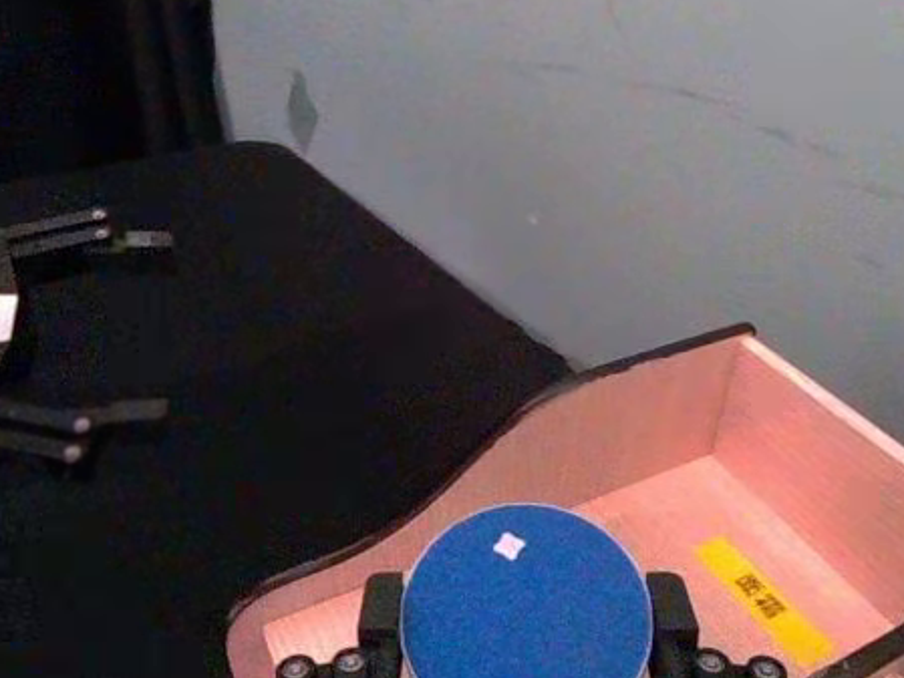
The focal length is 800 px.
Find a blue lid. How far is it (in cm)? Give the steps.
Position in the image: (524, 618)
Edges: (401, 623), (651, 623)
Size in pixels = 651 - 401 = 250 px
Physical size ~ 4.6 cm
Depth = focal length * physical size / size in pixels = 800 * 4.6 / 250 = 14.7 cm
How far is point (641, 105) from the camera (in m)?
0.37
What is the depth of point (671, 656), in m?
0.14
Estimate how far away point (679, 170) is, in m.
0.37
